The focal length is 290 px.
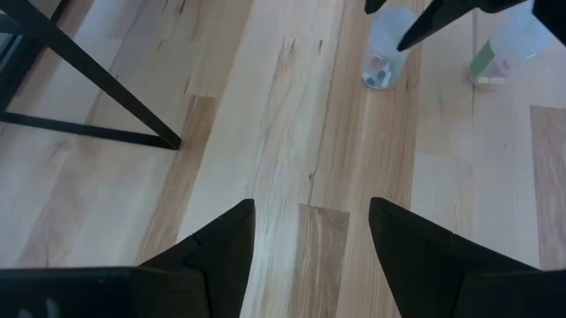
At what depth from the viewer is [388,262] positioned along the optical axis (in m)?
0.091

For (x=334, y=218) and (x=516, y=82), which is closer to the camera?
(x=334, y=218)

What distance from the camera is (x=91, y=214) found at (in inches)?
9.76

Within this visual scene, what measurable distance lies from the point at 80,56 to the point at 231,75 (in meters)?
0.146

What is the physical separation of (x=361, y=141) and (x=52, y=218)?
0.279 m

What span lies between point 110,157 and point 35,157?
7.9 cm

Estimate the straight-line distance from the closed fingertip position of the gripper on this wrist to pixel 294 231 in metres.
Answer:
0.120

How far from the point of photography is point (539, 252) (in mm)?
200

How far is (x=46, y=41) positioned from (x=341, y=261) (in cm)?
21.9

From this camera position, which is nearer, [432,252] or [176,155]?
[432,252]

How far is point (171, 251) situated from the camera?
6.6cm

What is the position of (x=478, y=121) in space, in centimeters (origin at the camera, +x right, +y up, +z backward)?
(16.2, 3.4, -23.8)

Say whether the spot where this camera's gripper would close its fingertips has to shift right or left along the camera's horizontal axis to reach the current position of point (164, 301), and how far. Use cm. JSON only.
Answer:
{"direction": "left", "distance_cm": 2.9}

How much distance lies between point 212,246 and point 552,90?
30.7 cm

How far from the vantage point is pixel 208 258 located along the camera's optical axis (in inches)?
2.47

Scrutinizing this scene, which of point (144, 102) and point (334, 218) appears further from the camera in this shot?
point (144, 102)

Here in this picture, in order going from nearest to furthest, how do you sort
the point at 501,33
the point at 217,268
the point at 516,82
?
the point at 217,268 < the point at 501,33 < the point at 516,82

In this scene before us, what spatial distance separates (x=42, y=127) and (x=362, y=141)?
12.37 inches

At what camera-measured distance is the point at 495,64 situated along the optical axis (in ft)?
0.725

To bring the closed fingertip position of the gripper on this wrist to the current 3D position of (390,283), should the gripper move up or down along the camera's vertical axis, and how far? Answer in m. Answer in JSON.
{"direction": "down", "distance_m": 0.020}

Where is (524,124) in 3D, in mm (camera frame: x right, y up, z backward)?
(196, 31, -232)

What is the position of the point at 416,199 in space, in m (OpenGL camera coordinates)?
(0.101, -0.029, -0.222)

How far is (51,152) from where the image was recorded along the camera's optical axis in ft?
0.901

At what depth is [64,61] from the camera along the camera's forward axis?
0.314m

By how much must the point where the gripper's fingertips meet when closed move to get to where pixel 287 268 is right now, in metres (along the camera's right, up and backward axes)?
(-0.009, -0.061, -0.106)

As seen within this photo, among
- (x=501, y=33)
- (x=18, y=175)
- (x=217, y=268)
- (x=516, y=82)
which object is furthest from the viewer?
(x=18, y=175)

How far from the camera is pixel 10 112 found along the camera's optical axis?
0.972 feet
